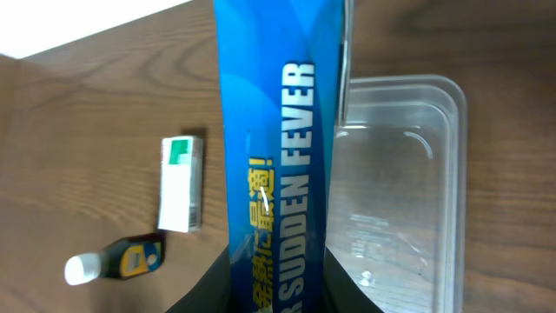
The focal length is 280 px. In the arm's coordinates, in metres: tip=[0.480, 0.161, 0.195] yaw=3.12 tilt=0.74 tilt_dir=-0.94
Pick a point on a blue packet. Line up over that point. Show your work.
Blue packet: at (267, 134)
Where the gripper would land: (378, 218)
Offset right in the image ≈ 0.020 m, ignoring height (the point only appears left of the landing spot because of the viewpoint)
Offset up in the image ≈ 0.032 m
Image right, in the arm's axes = (cos(yaw), sin(yaw)) = (cos(3.12), sin(3.12)) = (-1.000, 0.022)
Image up, in the arm's axes = (-sin(yaw), cos(yaw)) = (-0.022, -1.000)
Move = offset right * image right + offset up * image up = 0.020 * (-1.000, 0.022) + 0.032 * (-0.022, -1.000) = (-0.021, -0.032) m
New position = tip + move = (0.480, 0.161) + (-0.021, -0.032) = (0.459, 0.129) m
Length of the move = sqrt((-0.021)^2 + (-0.032)^2) = 0.038 m
Lined up to begin with (within 0.02 m)? 0.038 >= 0.02, so no
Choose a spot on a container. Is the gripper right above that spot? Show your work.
Container: at (396, 227)
Where the gripper would land: (378, 218)
Offset right in the image ≈ 0.015 m
Offset up in the image ≈ -0.008 m
Image right, in the arm's axes = (cos(yaw), sin(yaw)) = (cos(3.12), sin(3.12)) = (-1.000, 0.022)
Image up, in the arm's axes = (-sin(yaw), cos(yaw)) = (-0.022, -1.000)
Move = offset right * image right + offset up * image up = 0.015 * (-1.000, 0.022) + (-0.008) * (-0.022, -1.000) = (-0.015, 0.008) m
New position = tip + move = (0.480, 0.161) + (-0.015, 0.008) = (0.465, 0.169) m
Length of the move = sqrt((-0.015)^2 + 0.008^2) = 0.017 m
Lined up (within 0.02 m)? 0.017 < 0.02, so yes
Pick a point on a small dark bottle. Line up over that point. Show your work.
Small dark bottle: at (132, 256)
Where the gripper would land: (378, 218)
Offset right in the image ≈ -0.286 m
Offset up in the image ≈ -0.057 m
Image right, in the arm's axes = (cos(yaw), sin(yaw)) = (cos(3.12), sin(3.12)) = (-1.000, 0.022)
Image up, in the arm's axes = (-sin(yaw), cos(yaw)) = (-0.022, -1.000)
Move = offset right * image right + offset up * image up = -0.286 * (-1.000, 0.022) + (-0.057) * (-0.022, -1.000) = (0.287, 0.051) m
New position = tip + move = (0.480, 0.161) + (0.287, 0.051) = (0.767, 0.212) m
Length of the move = sqrt(0.287^2 + 0.051^2) = 0.291 m
Lined up to begin with (within 0.02 m)? 0.291 >= 0.02, so no
